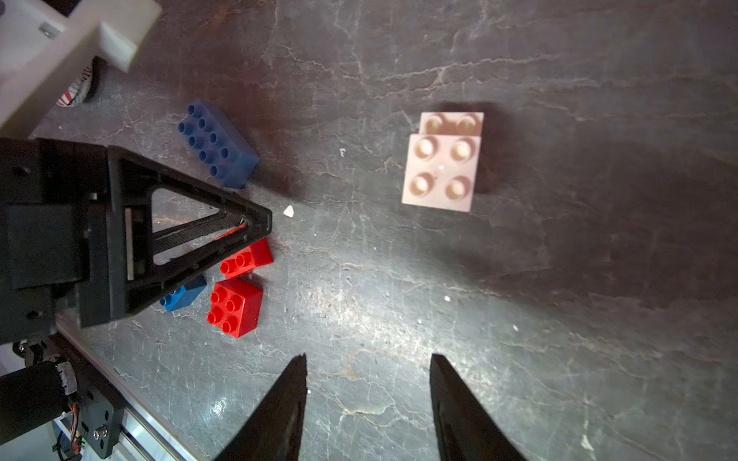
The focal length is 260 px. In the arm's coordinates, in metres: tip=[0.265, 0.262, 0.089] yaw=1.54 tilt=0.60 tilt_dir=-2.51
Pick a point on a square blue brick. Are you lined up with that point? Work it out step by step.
Square blue brick: at (216, 141)
Spot straight below the gripper: (412, 310)
Error right in the picture ≈ -0.139 m
Error up in the picture ≈ 0.108 m
Picture right, in the arm's axes = (cos(yaw), sin(yaw)) = (cos(1.54), sin(1.54)) = (0.031, 1.000)
Picture up, in the arm's axes = (-sin(yaw), cos(yaw)) = (-1.000, 0.031)
Move = error right * picture right + error up * picture up = -0.139 * (0.031, 1.000) + 0.108 * (-1.000, 0.031) = (-0.112, -0.136) m
New position = tip + move = (0.265, 0.262) + (-0.112, -0.136) = (0.153, 0.126) m
Length of the move = sqrt((-0.112)^2 + (-0.136)^2) = 0.176 m
Lined up (within 0.02 m)? 0.176 >= 0.02, so no
